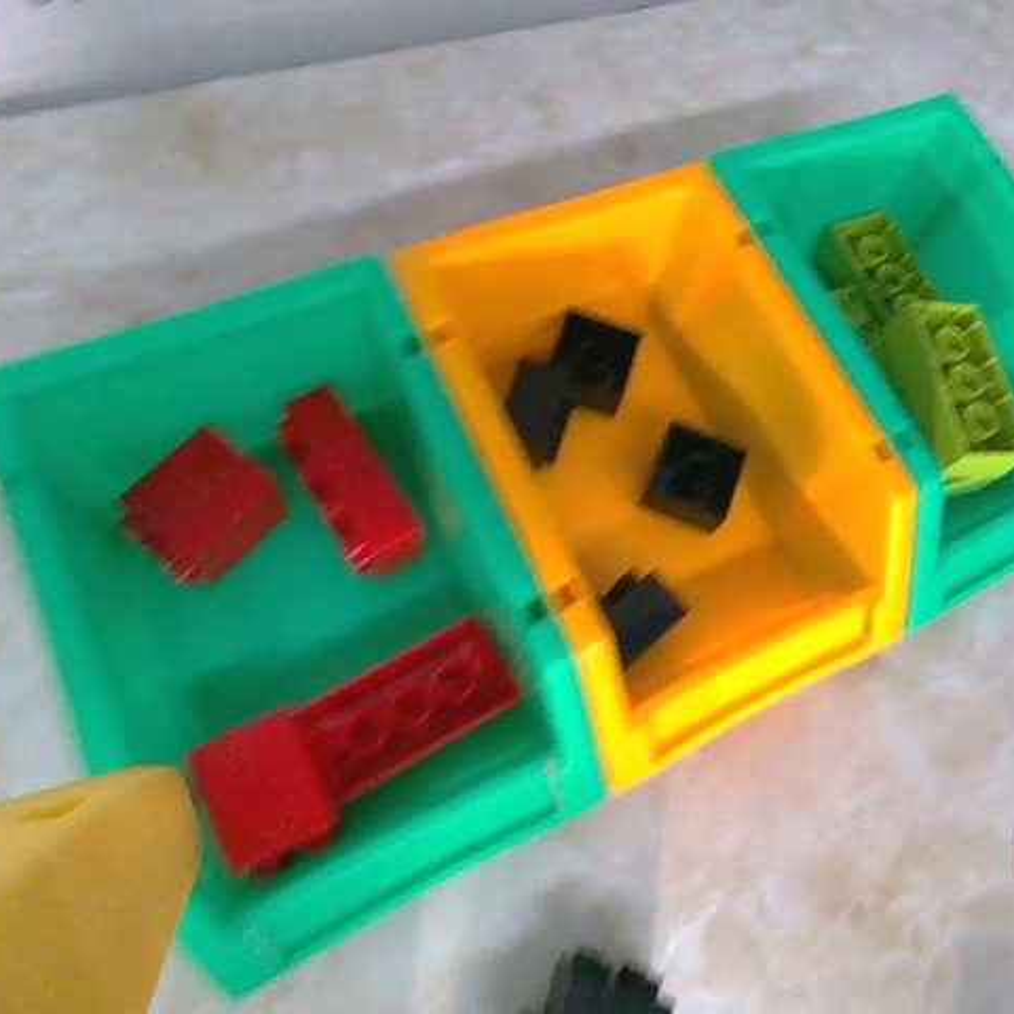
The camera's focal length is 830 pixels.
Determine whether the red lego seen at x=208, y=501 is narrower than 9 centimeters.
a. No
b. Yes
b
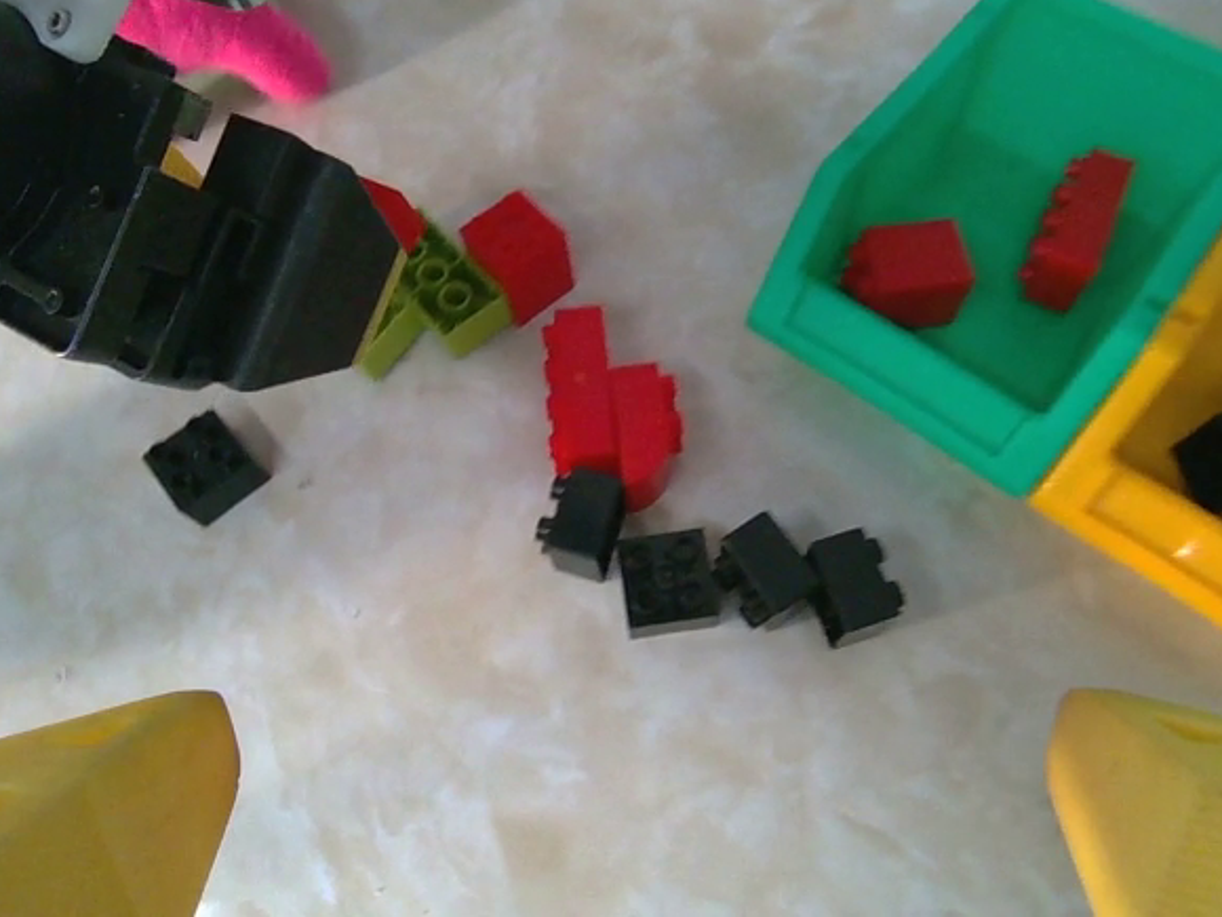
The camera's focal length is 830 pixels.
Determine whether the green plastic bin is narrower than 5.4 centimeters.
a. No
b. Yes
a
